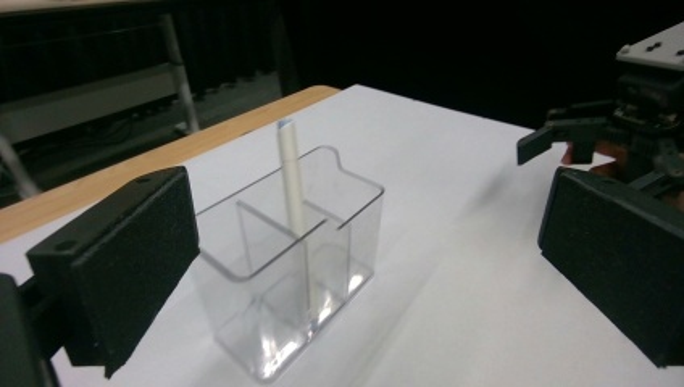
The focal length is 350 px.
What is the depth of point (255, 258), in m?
0.238
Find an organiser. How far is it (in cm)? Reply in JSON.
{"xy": [281, 278], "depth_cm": 18.8}
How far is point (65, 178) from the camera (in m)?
1.569
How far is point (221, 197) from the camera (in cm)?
39.0
